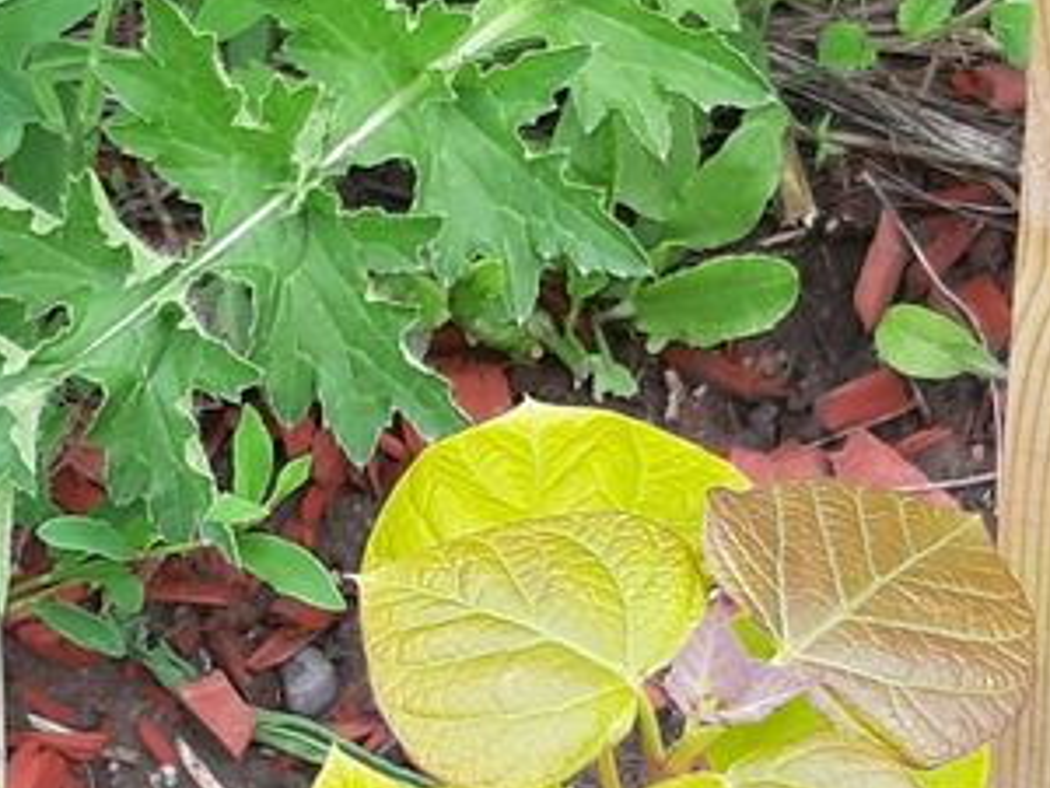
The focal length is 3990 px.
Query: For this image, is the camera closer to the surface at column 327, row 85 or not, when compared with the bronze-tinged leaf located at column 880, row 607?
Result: no
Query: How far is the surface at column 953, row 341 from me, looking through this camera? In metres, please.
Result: 1.75 m
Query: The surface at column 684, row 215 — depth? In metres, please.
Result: 1.74 m
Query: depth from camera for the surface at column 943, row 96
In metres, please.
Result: 1.83 m
